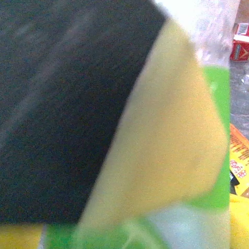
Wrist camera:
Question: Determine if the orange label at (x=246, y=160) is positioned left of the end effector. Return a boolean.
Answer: False

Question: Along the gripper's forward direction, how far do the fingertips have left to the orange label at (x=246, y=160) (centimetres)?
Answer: Close to 13.3 centimetres.

